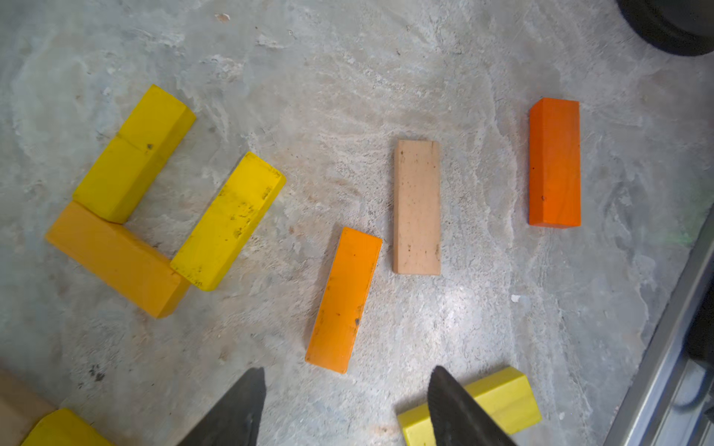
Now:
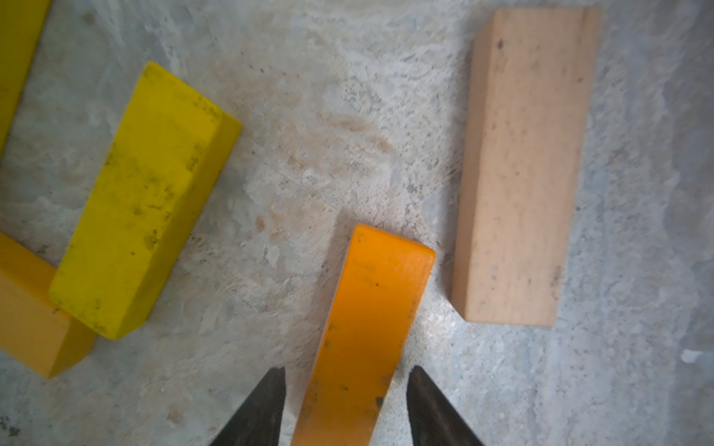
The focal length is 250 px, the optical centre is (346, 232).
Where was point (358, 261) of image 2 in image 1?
[344, 245]
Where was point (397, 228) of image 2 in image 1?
[363, 232]
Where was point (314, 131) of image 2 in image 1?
[321, 184]
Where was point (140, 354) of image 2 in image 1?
[208, 311]
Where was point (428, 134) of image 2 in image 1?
[377, 187]
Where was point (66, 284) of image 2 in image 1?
[179, 260]
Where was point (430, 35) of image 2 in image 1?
[375, 146]
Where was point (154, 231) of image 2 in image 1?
[240, 228]
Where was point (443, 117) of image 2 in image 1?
[383, 180]
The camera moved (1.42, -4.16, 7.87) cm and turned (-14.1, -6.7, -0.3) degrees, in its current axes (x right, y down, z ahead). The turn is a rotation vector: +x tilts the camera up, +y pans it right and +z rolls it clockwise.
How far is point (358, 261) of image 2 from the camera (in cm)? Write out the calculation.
Match in image 1: (344, 245)
Lens distortion: small
Without the rotation = (344, 245) rotated by (14.1, 6.7, 0.3) degrees = (374, 183)
Disparity in y = 183 - 261 = -78 px
Pixels from centre = 183 - 232 = -49 px
Depth = (focal length * move down - pixels from centre * move ahead) / disparity = (250 * (-4.16) - (-49) * 7.87) / (-78) = (-1040 - (-385.63)) / (-78) = -654.37 / (-78) = 8.4 cm
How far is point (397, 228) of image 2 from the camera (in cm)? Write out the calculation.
Match in image 1: (363, 232)
Lens distortion: small
Without the rotation = (363, 232) rotated by (14.1, 6.7, 0.3) degrees = (394, 169)
Disparity in y = 169 - 228 = -59 px
Pixels from centre = 169 - 232 = -63 px
Depth = (focal length * move down - pixels from centre * move ahead) / disparity = (250 * (-4.16) - (-63) * 7.87) / (-59) = (-1040 - (-495.81)) / (-59) = -544.19 / (-59) = 9.2 cm
